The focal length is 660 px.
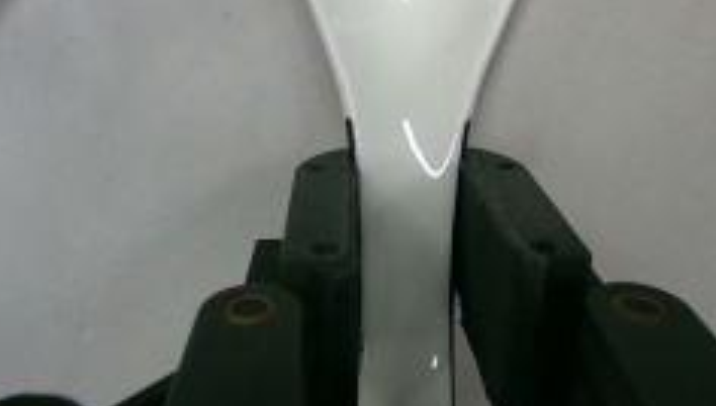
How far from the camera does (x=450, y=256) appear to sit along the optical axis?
9.2 centimetres

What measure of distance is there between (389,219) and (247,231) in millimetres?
31

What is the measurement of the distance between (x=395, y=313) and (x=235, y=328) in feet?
0.10

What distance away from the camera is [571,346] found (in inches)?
2.91

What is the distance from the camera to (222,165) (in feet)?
0.37

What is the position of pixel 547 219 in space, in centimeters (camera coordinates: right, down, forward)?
(2.2, 0.2, 7.7)

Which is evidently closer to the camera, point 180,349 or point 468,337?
point 468,337

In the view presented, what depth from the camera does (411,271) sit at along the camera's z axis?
0.302 feet

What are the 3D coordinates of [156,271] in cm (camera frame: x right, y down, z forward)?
(-3.4, 1.1, 11.2)

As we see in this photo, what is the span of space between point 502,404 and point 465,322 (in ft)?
0.05

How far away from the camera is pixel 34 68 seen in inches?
4.40

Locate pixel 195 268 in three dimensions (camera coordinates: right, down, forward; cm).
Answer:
(-2.7, 1.1, 11.2)

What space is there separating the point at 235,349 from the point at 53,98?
0.235 ft

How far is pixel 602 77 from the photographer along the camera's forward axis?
0.11 metres

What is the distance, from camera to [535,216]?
78 mm

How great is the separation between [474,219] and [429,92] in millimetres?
19

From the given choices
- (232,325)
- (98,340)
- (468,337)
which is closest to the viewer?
(232,325)

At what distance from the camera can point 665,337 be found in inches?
2.55

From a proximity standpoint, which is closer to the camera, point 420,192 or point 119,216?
point 420,192

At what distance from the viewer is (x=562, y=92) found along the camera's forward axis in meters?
0.11

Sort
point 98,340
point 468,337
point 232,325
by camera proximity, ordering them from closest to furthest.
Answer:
point 232,325
point 468,337
point 98,340

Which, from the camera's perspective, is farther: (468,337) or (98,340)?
(98,340)
